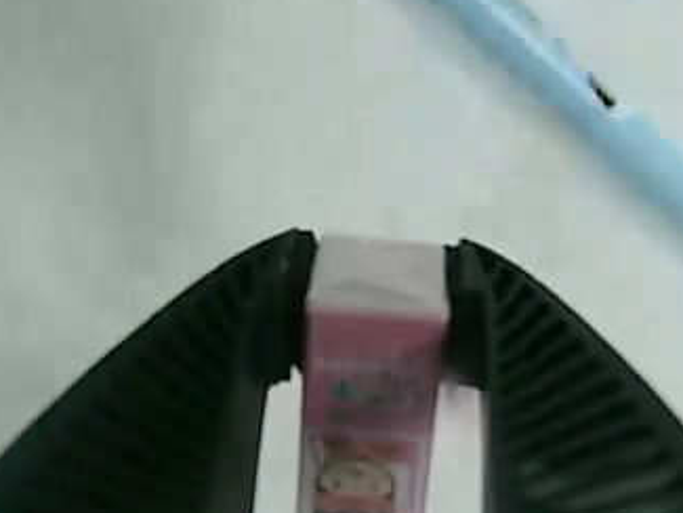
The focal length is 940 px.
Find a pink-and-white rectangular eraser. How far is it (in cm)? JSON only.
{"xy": [373, 434], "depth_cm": 12.5}
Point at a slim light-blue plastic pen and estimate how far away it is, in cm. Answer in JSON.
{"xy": [570, 85], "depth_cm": 22.4}
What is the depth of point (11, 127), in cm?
20.1
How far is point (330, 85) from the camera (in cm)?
21.3
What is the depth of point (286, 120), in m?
0.212
